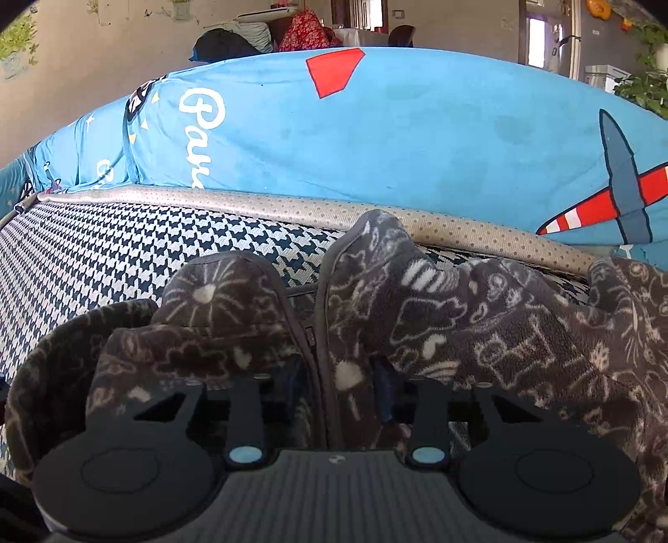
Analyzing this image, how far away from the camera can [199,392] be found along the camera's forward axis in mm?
77

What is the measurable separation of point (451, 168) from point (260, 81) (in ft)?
0.725

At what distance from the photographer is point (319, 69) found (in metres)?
0.251

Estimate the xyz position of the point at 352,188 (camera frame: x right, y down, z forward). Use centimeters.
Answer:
(1.6, -9.9, 29.1)

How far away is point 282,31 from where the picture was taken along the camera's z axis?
51.81 inches

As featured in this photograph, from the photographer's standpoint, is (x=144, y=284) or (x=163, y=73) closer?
(x=144, y=284)

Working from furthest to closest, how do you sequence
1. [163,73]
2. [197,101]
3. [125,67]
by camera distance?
[163,73] > [125,67] > [197,101]

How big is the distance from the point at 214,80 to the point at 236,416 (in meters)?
0.380

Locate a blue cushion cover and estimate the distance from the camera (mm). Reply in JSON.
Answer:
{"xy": [397, 125], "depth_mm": 249}

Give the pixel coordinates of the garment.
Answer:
(479, 326)

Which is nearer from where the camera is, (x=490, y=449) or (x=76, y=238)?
(x=490, y=449)

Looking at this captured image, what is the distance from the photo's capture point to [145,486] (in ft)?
0.131

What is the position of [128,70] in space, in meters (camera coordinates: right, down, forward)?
(-1.265, -1.339, 1.210)

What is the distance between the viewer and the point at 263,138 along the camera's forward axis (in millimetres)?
301

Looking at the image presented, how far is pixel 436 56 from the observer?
215 mm

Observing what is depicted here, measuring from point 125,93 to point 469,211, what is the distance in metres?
2.063

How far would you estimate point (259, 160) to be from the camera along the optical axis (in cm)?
31.4

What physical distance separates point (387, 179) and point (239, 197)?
0.159m

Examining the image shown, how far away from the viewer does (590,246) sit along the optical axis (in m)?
0.215
